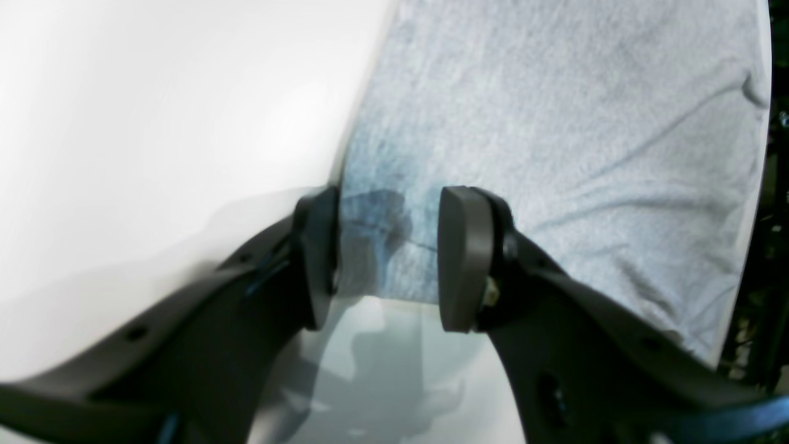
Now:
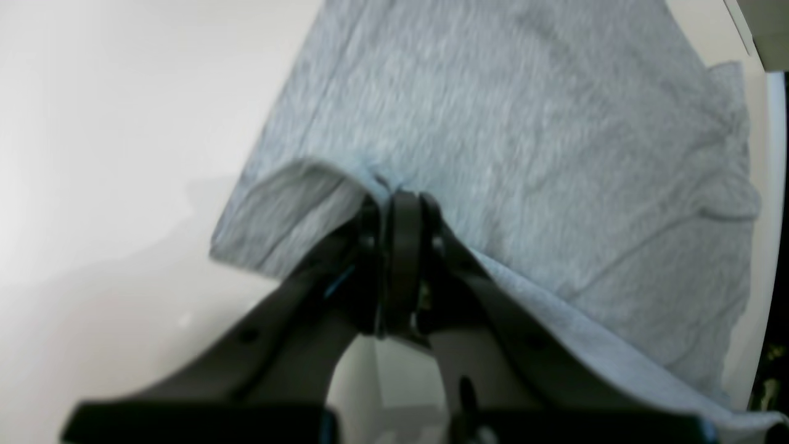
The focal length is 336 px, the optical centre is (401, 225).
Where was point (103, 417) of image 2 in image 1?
on the gripper
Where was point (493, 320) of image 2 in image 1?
on the gripper
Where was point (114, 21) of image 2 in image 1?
out of view
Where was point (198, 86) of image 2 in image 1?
out of view
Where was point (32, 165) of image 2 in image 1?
out of view
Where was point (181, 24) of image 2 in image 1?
out of view
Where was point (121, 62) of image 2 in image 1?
out of view
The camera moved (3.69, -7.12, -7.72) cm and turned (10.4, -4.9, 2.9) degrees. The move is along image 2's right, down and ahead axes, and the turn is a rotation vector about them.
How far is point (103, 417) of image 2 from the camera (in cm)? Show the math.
In image 1: it moves with the camera, so can't triangulate
Estimated depth ≈ 4.0 cm
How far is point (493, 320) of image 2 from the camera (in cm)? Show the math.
In image 1: it moves with the camera, so can't triangulate
Estimated depth ≈ 6.8 cm
